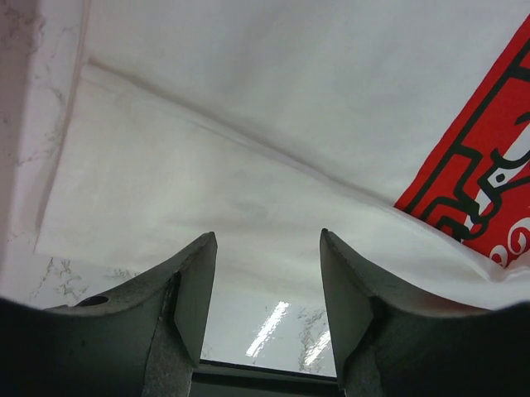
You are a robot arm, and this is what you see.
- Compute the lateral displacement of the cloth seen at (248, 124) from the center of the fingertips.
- Left 1.1 centimeters
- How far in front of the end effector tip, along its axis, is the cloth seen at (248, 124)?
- 8.0 centimeters
